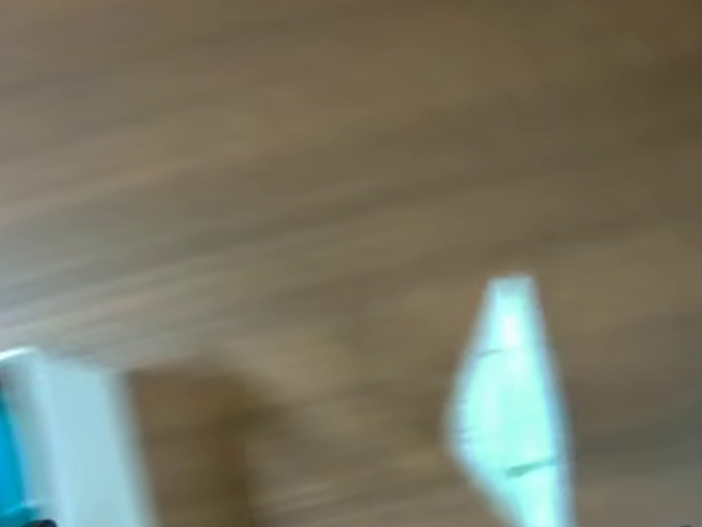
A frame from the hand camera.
The point at <693, 341> or the point at <19, 61>: which one is farther away from the camera? Return JSON.
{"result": "point at <19, 61>"}

Calculate the distance from the point at <19, 61> to the point at <621, 208>. In metres, please. Return JSON.
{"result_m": 0.386}

What distance is there between the point at <693, 341> and the point at <232, 222>? In metres, please. Return JSON.
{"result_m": 0.268}

distance from camera to the point at <232, 222>? In metres, please. Return JSON.
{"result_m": 0.451}

How far away from the viewer does the point at <402, 329> sit? In metres, please. Return JSON.
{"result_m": 0.422}

Let me know the depth of the point at <385, 192>. In metres, please. Return JSON.
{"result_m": 0.443}

